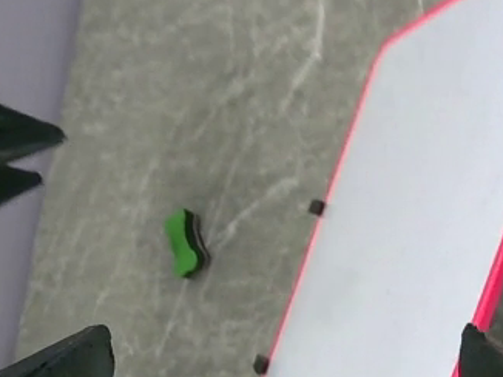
Query: Compute the distance from the fingertips to the whiteboard at 468,91.
Result: 0.227 meters.
